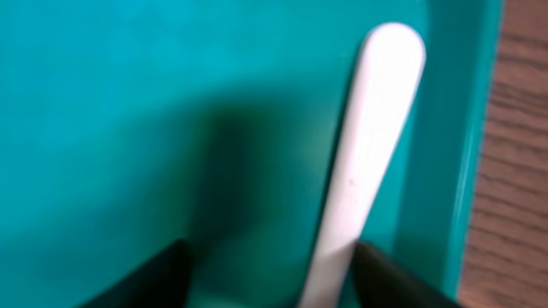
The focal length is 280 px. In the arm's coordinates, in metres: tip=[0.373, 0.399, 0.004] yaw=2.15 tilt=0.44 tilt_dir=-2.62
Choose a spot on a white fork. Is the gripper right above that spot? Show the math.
White fork: pixel (369, 146)
Going straight down, the gripper lands at: (270, 246)
Error right in the picture ≈ 0.034 m
Error up in the picture ≈ 0.037 m
Picture right, in the arm's axes = (cos(yaw), sin(yaw)) = (cos(2.15), sin(2.15)) = (-0.547, 0.837)
Picture up, in the arm's axes = (-sin(yaw), cos(yaw)) = (-0.837, -0.547)
Move = error right × picture right + error up × picture up = 0.034 × (-0.547, 0.837) + 0.037 × (-0.837, -0.547) = (-0.050, 0.008) m
Goal = tip + move = (0.373, 0.399) + (-0.050, 0.008) = (0.323, 0.407) m
Length of the move = √((-0.050)² + 0.008²) = 0.051 m
Lined up (within 0.02 m)? 0.051 ≥ 0.02, so no
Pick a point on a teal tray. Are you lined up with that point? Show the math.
Teal tray: pixel (103, 102)
Going straight down, the gripper lands at: (270, 246)
Error right in the picture ≈ -0.063 m
Error up in the picture ≈ 0.053 m
Picture right, in the arm's axes = (cos(yaw), sin(yaw)) = (cos(2.15), sin(2.15)) = (-0.547, 0.837)
Picture up, in the arm's axes = (-sin(yaw), cos(yaw)) = (-0.837, -0.547)
Move = error right × picture right + error up × picture up = -0.063 × (-0.547, 0.837) + 0.053 × (-0.837, -0.547) = (-0.010, -0.082) m
Goal = tip + move = (0.373, 0.399) + (-0.010, -0.082) = (0.363, 0.317) m
Length of the move = √((-0.010)² + (-0.082)²) = 0.083 m
Lined up (within 0.02 m)? 0.083 ≥ 0.02, so no
